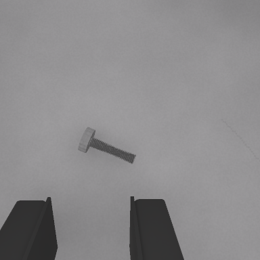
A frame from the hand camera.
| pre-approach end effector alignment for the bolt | 3 mm to the right / 23 mm up |
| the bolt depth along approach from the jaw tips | 14 mm |
